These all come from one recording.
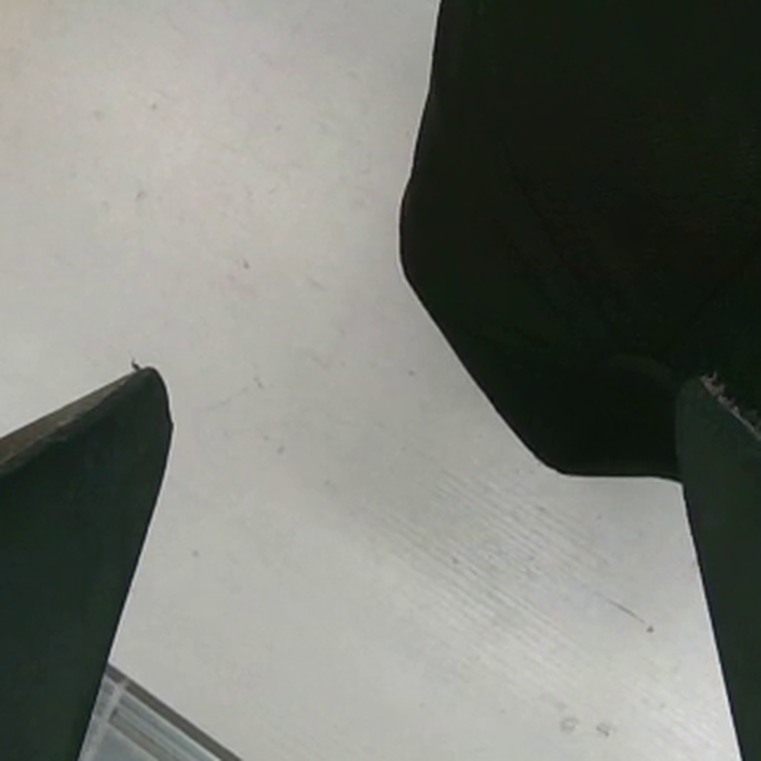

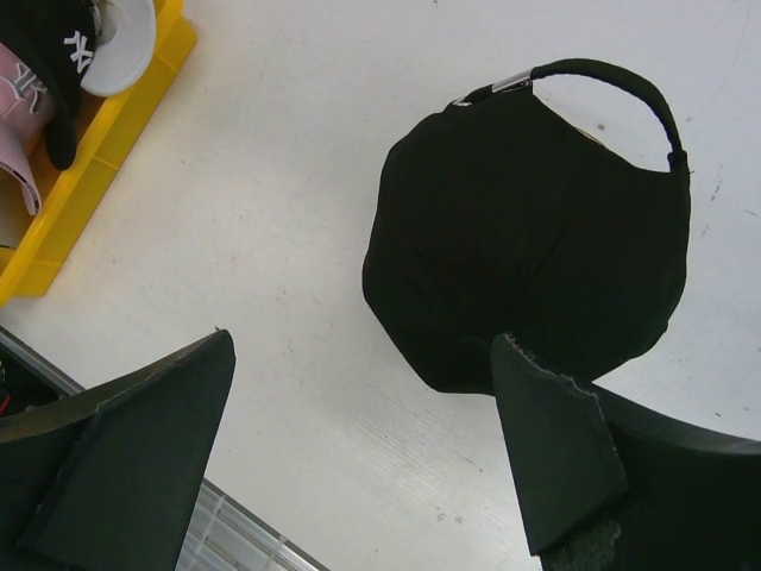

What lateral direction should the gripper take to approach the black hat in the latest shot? right
